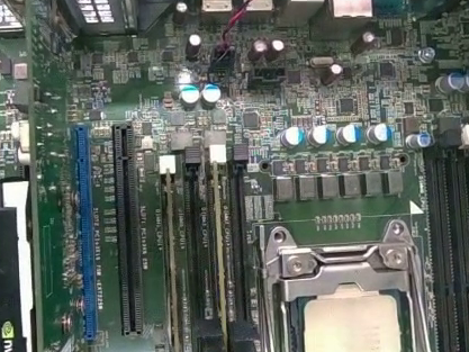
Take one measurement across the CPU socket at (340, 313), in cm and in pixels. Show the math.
Physical span ≈ 7.5 cm
Opposite edges: (262, 318), (425, 309)
Apparent span = sqrt((425 - 262)^2 + (318 - 309)^2) = 163 px
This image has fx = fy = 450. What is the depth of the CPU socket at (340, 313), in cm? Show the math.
Distance from the camera = focal length * physical span / apparent span = 450 * 7.5 / 163 = 20.7 cm
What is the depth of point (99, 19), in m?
0.186
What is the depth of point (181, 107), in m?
0.203
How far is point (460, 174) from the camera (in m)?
0.206
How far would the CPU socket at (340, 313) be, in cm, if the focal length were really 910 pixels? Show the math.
Distance from the camera = focal length * physical span / apparent span = 910 * 7.5 / 163 = 41.9 cm
